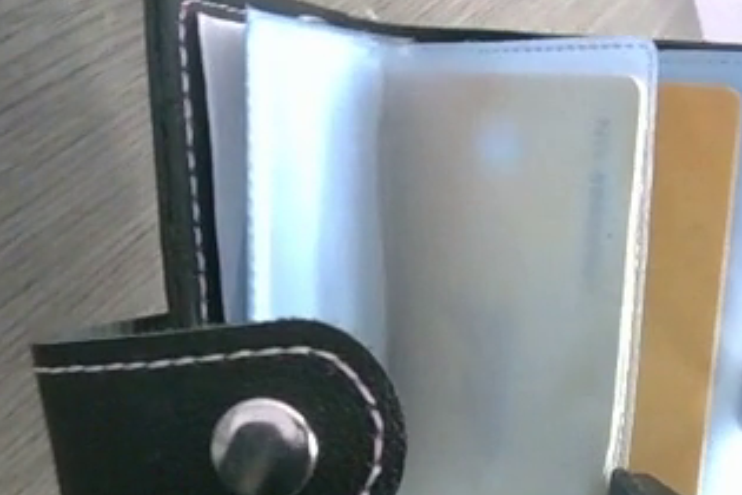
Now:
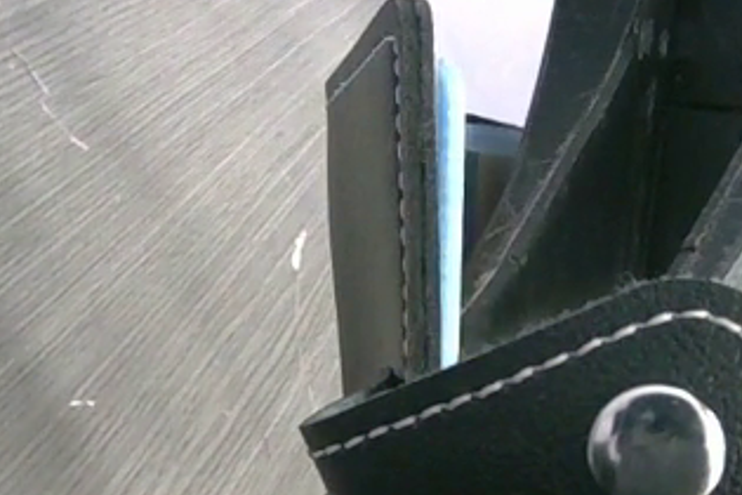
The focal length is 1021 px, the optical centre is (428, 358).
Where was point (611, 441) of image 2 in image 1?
moved
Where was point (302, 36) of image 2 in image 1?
out of view
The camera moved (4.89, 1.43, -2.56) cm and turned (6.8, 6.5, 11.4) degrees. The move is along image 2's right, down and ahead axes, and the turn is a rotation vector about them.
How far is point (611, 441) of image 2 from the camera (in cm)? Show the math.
Same point in image 1: it moved, so can't triangulate
Depth ≈ 7.6 cm
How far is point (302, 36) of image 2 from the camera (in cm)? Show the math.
Same point in image 1: out of view, so can't triangulate
Depth ≈ 53.7 cm
